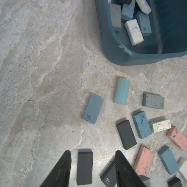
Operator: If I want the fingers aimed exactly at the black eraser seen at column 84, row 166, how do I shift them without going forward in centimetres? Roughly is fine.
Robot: left by 1, then down by 9
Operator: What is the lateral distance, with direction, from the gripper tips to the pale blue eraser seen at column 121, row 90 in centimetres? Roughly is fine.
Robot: right by 5
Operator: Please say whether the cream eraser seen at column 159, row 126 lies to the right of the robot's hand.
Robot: yep
